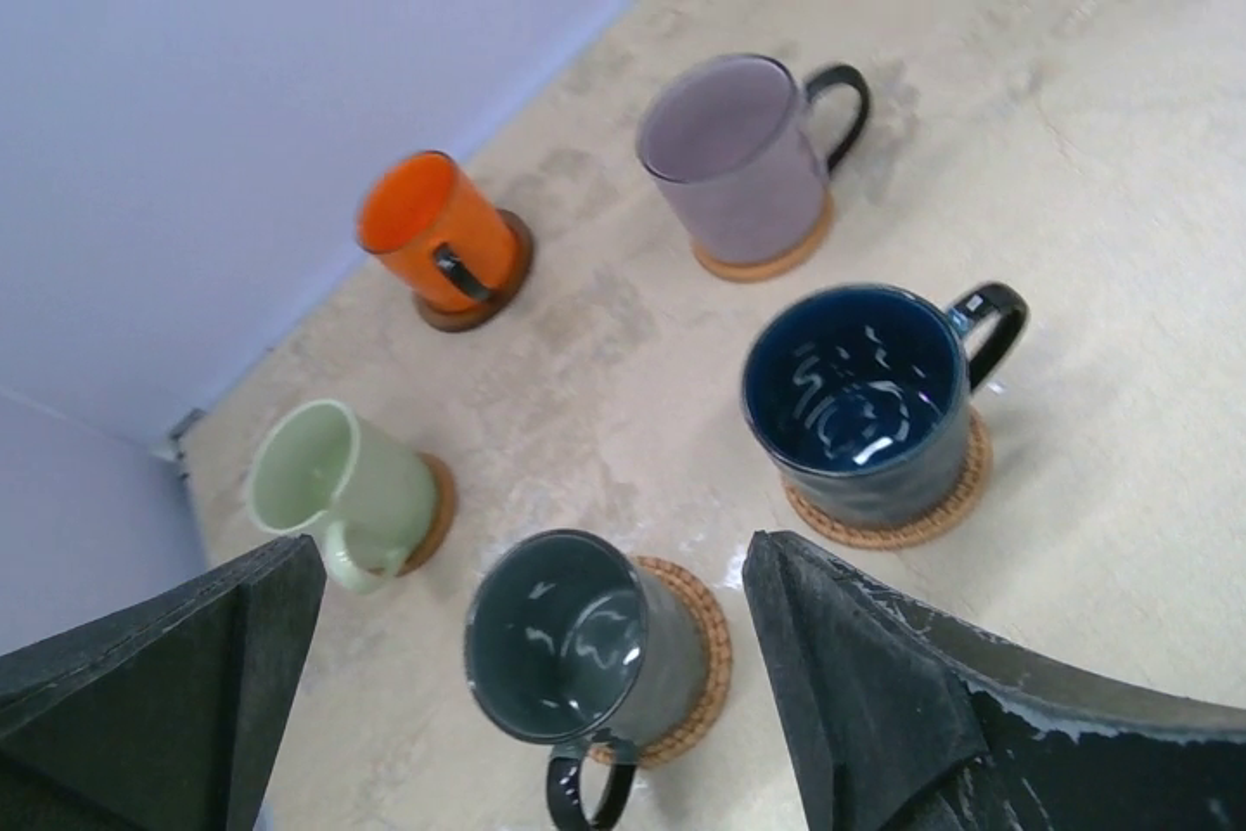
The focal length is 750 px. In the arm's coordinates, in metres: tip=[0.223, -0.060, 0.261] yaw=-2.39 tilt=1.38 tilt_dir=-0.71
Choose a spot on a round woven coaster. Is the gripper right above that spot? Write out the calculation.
Round woven coaster: at (713, 632)
Where the gripper would land: (817, 718)
Offset right in the image ≈ -0.045 m
Offset up in the image ≈ 0.043 m
Image right, in the arm's axes = (cos(yaw), sin(yaw)) = (cos(-2.39), sin(-2.39)) = (-0.731, -0.683)
Image up, in the arm's axes = (-sin(yaw), cos(yaw)) = (0.683, -0.731)
Move = offset right · image right + offset up · image up = -0.045 · (-0.731, -0.683) + 0.043 · (0.683, -0.731) = (0.062, -0.001) m
Target = tip + move = (0.223, -0.060) + (0.062, -0.001) = (0.285, -0.061) m
Length of the move = √(0.062² + (-0.001)²) = 0.062 m
Lined up (within 0.02 m)? 0.062 ≥ 0.02, so no
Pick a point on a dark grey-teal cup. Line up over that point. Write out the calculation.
Dark grey-teal cup: at (582, 641)
Where the gripper would land: (817, 718)
Offset right in the image ≈ -0.113 m
Offset up in the image ≈ 0.044 m
Image right, in the arm's axes = (cos(yaw), sin(yaw)) = (cos(-2.39), sin(-2.39)) = (-0.731, -0.683)
Image up, in the arm's axes = (-sin(yaw), cos(yaw)) = (0.683, -0.731)
Move = offset right · image right + offset up · image up = -0.113 · (-0.731, -0.683) + 0.044 · (0.683, -0.731) = (0.113, 0.045) m
Target = tip + move = (0.223, -0.060) + (0.113, 0.045) = (0.336, -0.015) m
Length of the move = √(0.113² + 0.045²) = 0.122 m
Already lined up (within 0.02 m)? 0.122 ≥ 0.02, so no
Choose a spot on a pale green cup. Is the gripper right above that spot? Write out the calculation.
Pale green cup: at (352, 480)
Where the gripper would land: (817, 718)
Offset right in the image ≈ -0.221 m
Offset up in the image ≈ 0.130 m
Image right, in the arm's axes = (cos(yaw), sin(yaw)) = (cos(-2.39), sin(-2.39)) = (-0.731, -0.683)
Image up, in the arm's axes = (-sin(yaw), cos(yaw)) = (0.683, -0.731)
Move = offset right · image right + offset up · image up = -0.221 · (-0.731, -0.683) + 0.130 · (0.683, -0.731) = (0.250, 0.056) m
Target = tip + move = (0.223, -0.060) + (0.250, 0.056) = (0.473, -0.004) m
Length of the move = √(0.250² + 0.056²) = 0.256 m
Lined up (within 0.02 m)? 0.256 ≥ 0.02, so no
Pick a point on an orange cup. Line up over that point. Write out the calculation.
Orange cup: at (433, 232)
Where the gripper would land: (817, 718)
Offset right in the image ≈ -0.180 m
Offset up in the image ≈ 0.297 m
Image right, in the arm's axes = (cos(yaw), sin(yaw)) = (cos(-2.39), sin(-2.39)) = (-0.731, -0.683)
Image up, in the arm's axes = (-sin(yaw), cos(yaw)) = (0.683, -0.731)
Move = offset right · image right + offset up · image up = -0.180 · (-0.731, -0.683) + 0.297 · (0.683, -0.731) = (0.334, -0.094) m
Target = tip + move = (0.223, -0.060) + (0.334, -0.094) = (0.557, -0.154) m
Length of the move = √(0.334² + (-0.094)²) = 0.347 m
Already lined up (within 0.02 m)? 0.347 ≥ 0.02, so no
